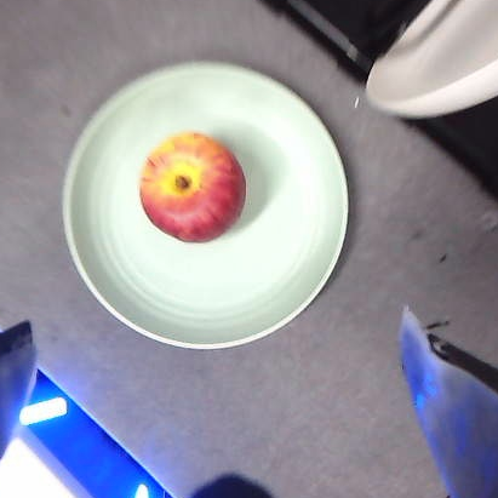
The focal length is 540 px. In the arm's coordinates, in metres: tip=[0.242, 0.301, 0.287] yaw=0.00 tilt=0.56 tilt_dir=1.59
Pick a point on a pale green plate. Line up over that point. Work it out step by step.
Pale green plate: pixel (225, 291)
Going straight down, the gripper lands at: (222, 336)
Offset right in the image ≈ 0.002 m
Offset up in the image ≈ 0.033 m
Image right, in the arm's axes = (cos(yaw), sin(yaw)) = (cos(0.00), sin(0.00)) = (1.000, 0.000)
Image up, in the arm's axes = (-sin(yaw), cos(yaw)) = (0.000, 1.000)
Move = offset right × image right + offset up × image up = 0.002 × (1.000, 0.000) + 0.033 × (0.000, 1.000) = (0.002, 0.033) m
Target = tip + move = (0.242, 0.301) + (0.002, 0.033) = (0.244, 0.334) m
Distance to move = √(0.002² + 0.033²) = 0.033 m
Lined up already (within 0.02 m)? 0.033 ≥ 0.02, so no
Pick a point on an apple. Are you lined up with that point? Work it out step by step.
Apple: pixel (193, 179)
Going straight down, the gripper lands at: (222, 336)
Offset right in the image ≈ -0.020 m
Offset up in the image ≈ 0.097 m
Image right, in the arm's axes = (cos(yaw), sin(yaw)) = (cos(0.00), sin(0.00)) = (1.000, 0.000)
Image up, in the arm's axes = (-sin(yaw), cos(yaw)) = (0.000, 1.000)
Move = offset right × image right + offset up × image up = -0.020 × (1.000, 0.000) + 0.097 × (0.000, 1.000) = (-0.020, 0.097) m
Target = tip + move = (0.242, 0.301) + (-0.020, 0.097) = (0.222, 0.398) m
Distance to move = √((-0.020)² + 0.097²) = 0.099 m
Lined up (within 0.02 m)? 0.099 ≥ 0.02, so no
